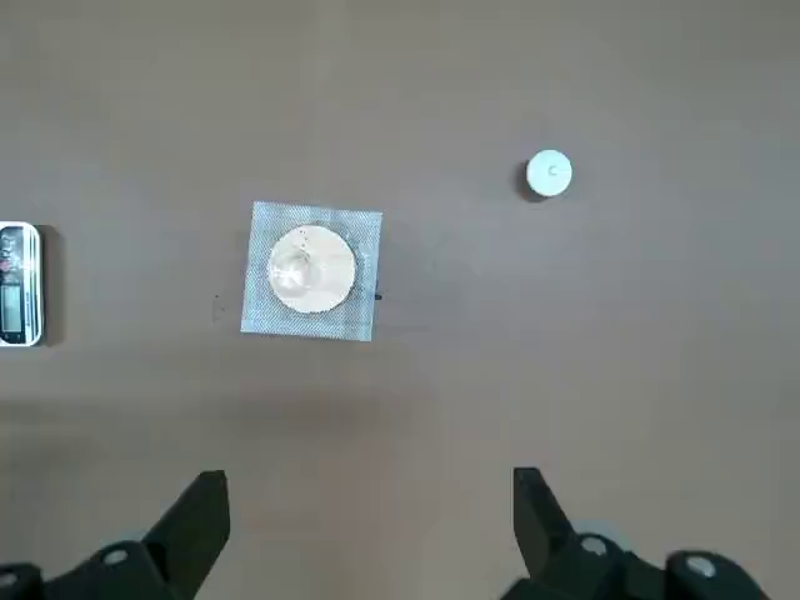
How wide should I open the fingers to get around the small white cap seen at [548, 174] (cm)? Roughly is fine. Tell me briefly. I'd say 5 centimeters.
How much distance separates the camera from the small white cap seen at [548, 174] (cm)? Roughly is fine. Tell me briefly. About 56 centimeters from the camera.
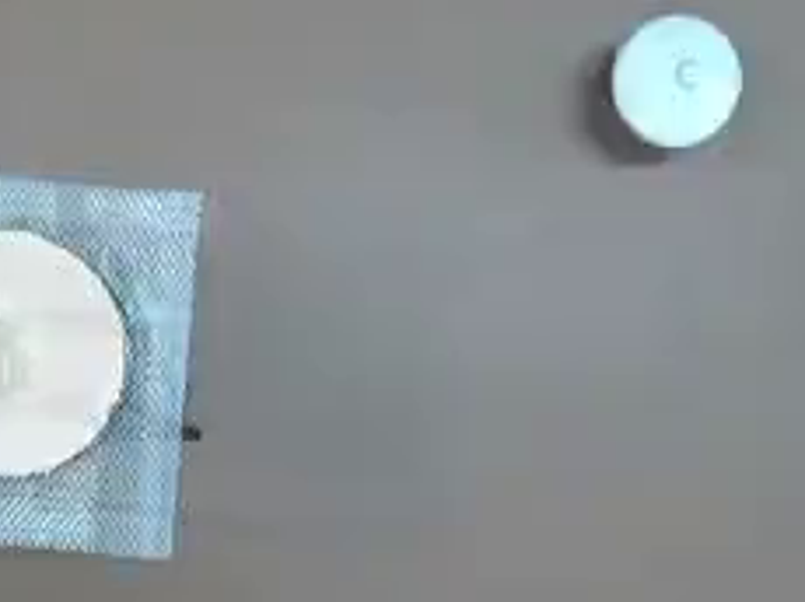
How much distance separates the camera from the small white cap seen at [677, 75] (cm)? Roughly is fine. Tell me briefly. About 55 centimeters from the camera.
